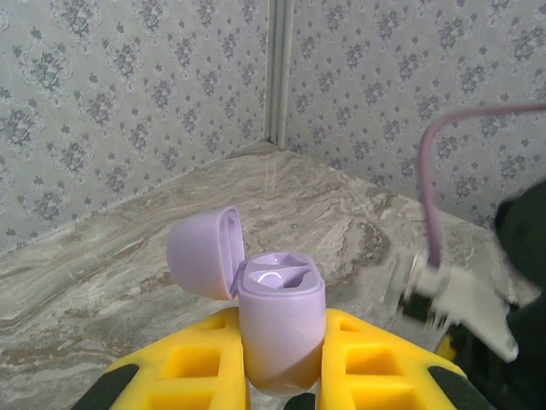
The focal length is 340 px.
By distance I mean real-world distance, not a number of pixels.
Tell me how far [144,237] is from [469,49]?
2.056ft

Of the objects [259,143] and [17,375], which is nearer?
[17,375]

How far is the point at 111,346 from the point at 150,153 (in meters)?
0.373

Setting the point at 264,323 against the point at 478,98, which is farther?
the point at 478,98

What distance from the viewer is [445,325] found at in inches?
8.33

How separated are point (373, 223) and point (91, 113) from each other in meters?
0.501

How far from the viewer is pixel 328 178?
716mm

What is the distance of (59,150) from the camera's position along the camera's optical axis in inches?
19.93

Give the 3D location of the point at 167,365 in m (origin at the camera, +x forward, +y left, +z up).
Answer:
(0.062, 0.020, -0.030)

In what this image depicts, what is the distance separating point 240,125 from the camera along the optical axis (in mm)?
808

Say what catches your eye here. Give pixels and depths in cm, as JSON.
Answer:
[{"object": "small glossy lilac charging case", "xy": [280, 295], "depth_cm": 6.6}]

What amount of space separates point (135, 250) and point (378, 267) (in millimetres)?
366

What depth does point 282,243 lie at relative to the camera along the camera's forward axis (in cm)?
53.5

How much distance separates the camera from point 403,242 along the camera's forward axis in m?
0.557

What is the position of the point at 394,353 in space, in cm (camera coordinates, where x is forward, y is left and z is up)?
(6.4, -2.3, -2.8)

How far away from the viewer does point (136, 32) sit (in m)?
0.530

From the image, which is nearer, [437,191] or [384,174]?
[437,191]

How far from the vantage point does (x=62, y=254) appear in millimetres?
486
